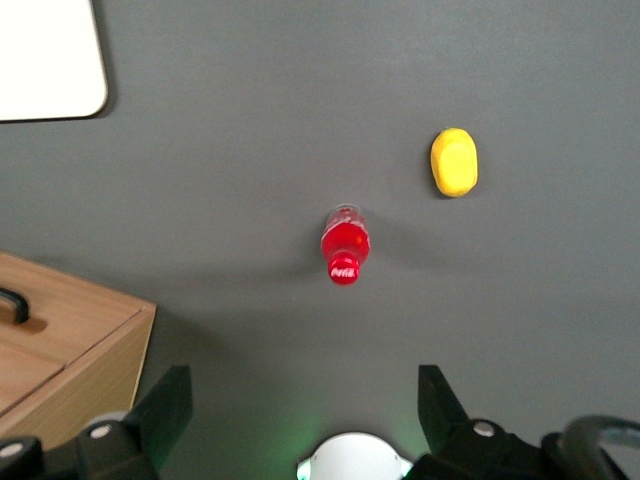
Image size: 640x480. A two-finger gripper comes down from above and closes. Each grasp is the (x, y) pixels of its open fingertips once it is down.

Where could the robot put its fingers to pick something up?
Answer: [[318, 255], [369, 254]]

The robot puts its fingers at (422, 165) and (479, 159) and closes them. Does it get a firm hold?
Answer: Yes

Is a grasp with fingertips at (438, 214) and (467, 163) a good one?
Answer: No

